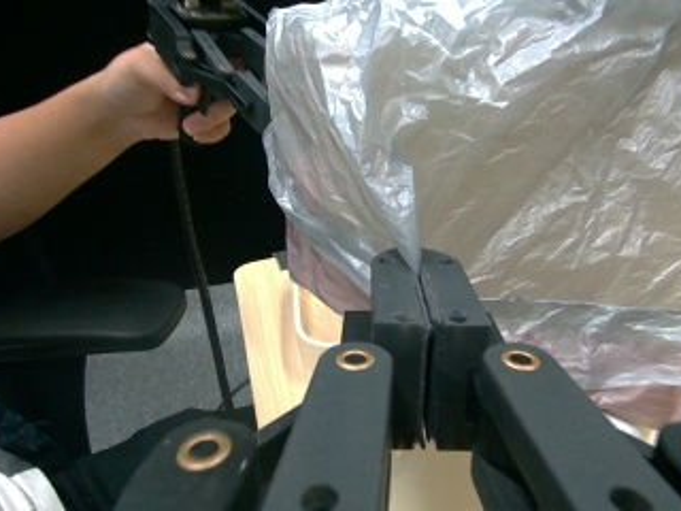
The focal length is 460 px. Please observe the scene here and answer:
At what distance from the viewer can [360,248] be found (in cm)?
12.6

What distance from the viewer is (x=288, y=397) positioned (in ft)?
1.35

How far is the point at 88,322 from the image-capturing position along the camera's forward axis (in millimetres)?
432

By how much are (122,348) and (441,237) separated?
1.221ft

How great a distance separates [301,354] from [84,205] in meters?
1.07

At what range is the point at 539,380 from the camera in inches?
2.50

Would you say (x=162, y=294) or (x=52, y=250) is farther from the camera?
(x=52, y=250)

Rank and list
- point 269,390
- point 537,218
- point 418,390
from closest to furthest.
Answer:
1. point 418,390
2. point 537,218
3. point 269,390

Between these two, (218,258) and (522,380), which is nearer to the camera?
(522,380)

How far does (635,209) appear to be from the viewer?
13.3 cm

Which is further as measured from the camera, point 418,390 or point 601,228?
point 601,228

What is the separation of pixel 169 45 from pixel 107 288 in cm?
28.1

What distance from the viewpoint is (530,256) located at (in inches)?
5.40

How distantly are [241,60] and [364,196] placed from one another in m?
0.26

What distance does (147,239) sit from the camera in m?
1.36

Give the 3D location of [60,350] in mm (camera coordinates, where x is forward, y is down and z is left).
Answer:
(423, 83, 245)

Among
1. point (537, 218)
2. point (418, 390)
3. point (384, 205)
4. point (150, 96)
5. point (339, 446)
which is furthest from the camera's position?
point (150, 96)

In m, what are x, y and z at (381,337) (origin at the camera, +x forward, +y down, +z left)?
(0.080, 0.014, -0.007)

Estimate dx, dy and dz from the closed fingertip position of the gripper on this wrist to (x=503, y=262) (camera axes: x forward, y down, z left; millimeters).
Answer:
(27, -4, -33)

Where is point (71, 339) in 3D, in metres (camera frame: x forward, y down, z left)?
(0.419, 0.074, 0.235)

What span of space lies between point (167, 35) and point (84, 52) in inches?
39.02

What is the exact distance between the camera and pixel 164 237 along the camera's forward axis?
137.3 cm

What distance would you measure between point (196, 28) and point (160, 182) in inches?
41.92

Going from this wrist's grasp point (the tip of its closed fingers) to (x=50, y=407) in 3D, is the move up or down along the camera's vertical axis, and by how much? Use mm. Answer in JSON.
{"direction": "down", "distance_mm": 144}

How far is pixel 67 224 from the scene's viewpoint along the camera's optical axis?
128.9 cm

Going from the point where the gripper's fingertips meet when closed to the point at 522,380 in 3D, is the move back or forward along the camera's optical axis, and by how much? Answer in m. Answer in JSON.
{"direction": "back", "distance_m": 0.048}

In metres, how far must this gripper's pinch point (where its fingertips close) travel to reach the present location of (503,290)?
0.04
